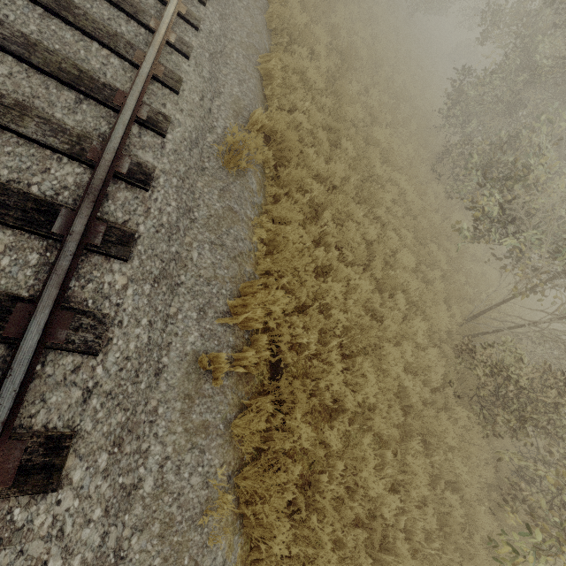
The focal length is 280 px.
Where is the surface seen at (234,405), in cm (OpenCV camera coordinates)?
(-59, 149, 344)

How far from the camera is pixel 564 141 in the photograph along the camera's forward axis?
37.6ft

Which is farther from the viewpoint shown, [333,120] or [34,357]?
[333,120]

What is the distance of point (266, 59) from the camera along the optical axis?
255 inches

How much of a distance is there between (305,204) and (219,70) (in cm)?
304

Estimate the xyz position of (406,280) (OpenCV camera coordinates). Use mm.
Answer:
(3249, -58, 7453)

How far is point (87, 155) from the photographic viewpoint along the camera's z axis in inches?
122

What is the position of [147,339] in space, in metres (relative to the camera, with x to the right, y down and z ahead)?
(-1.40, 0.58, 2.92)

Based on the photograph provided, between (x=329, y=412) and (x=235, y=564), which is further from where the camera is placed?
(x=329, y=412)

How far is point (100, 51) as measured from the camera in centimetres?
377

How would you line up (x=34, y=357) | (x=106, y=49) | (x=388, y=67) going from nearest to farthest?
(x=34, y=357) < (x=106, y=49) < (x=388, y=67)

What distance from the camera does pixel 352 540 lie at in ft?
12.8

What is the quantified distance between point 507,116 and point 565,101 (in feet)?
7.80

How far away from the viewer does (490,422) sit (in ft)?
23.0

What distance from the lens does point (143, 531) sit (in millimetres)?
2447

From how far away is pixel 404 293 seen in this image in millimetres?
7527

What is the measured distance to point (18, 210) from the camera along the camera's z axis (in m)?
2.54

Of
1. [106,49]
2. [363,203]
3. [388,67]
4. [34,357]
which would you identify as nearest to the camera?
[34,357]

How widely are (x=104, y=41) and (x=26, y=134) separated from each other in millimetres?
2040

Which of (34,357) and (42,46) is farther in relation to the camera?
(42,46)

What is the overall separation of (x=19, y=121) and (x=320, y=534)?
5573 mm

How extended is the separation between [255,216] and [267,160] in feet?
5.21
